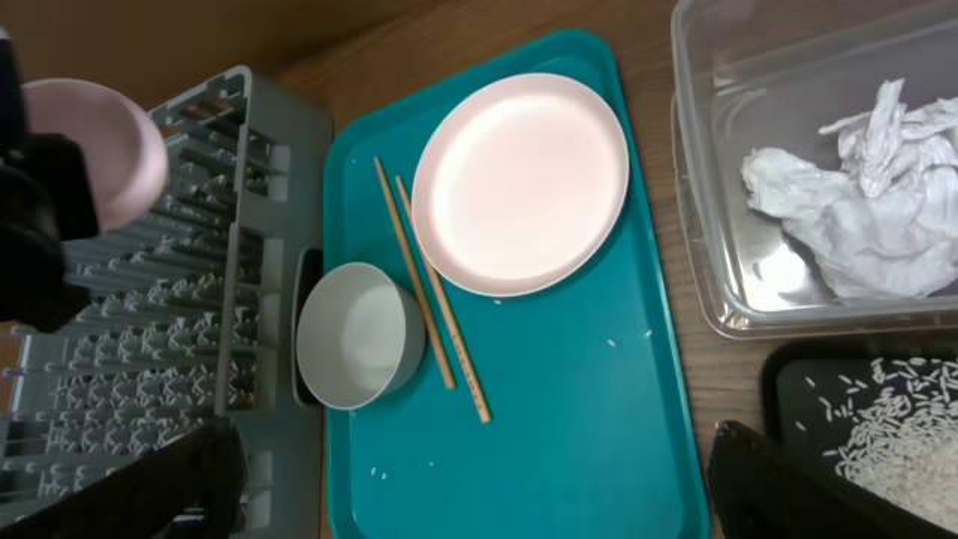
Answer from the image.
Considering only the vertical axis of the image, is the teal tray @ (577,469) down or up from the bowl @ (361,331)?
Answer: Down
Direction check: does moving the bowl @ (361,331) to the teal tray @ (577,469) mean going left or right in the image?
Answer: Right
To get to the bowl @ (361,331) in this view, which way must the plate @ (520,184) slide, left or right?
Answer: Left
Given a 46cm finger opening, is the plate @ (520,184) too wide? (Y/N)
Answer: N
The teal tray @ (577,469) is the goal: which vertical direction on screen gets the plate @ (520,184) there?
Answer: Down
